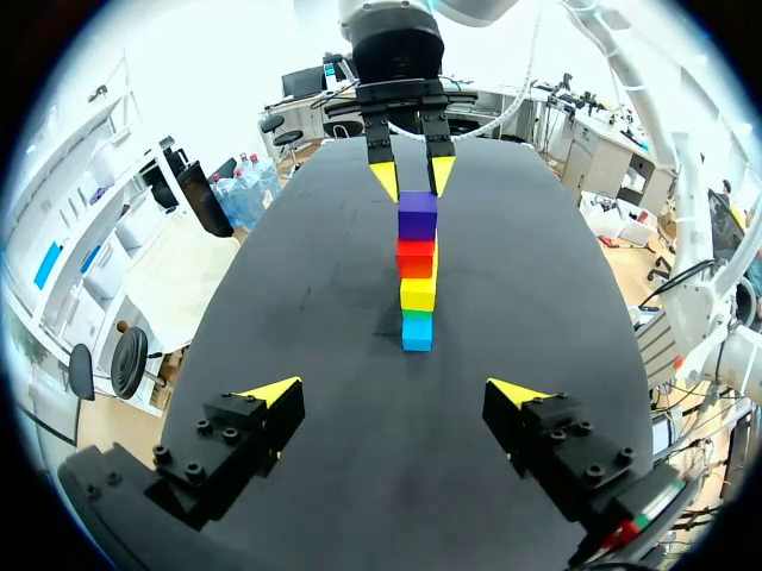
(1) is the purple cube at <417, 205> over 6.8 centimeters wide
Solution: nope
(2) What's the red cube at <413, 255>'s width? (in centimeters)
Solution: ~2.9 centimeters
